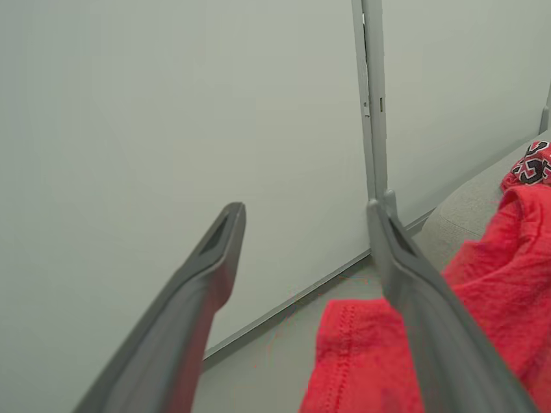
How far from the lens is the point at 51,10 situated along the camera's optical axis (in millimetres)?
401

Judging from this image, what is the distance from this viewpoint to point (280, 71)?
1.963ft

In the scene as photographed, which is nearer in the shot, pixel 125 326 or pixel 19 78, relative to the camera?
pixel 19 78

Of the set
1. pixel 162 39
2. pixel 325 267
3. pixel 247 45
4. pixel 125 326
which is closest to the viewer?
pixel 162 39

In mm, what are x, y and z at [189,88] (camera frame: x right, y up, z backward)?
(-141, 195, -527)

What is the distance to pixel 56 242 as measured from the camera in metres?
0.511

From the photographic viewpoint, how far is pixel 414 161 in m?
0.894

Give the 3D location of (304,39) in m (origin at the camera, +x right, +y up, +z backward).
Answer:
(0.057, 0.324, -0.599)

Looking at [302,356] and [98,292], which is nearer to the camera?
[98,292]

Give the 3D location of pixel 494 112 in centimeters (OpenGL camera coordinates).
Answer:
(75.2, 32.5, -101.8)

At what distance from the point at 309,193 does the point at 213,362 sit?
47.2 centimetres

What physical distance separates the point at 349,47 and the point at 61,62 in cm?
52.4

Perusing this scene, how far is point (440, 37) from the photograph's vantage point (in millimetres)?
772

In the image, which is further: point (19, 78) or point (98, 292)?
point (98, 292)

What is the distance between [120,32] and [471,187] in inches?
26.49

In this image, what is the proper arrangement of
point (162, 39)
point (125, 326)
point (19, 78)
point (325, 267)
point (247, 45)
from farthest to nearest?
point (325, 267)
point (125, 326)
point (247, 45)
point (162, 39)
point (19, 78)

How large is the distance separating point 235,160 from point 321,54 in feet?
0.918

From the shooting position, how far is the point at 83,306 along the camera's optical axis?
1.858ft

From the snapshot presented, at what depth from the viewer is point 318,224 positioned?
784 mm

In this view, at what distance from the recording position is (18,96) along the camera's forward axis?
42.1cm

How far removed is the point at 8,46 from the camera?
1.297 ft

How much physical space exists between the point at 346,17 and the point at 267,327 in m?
0.758

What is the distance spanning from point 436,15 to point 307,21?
15.51 inches
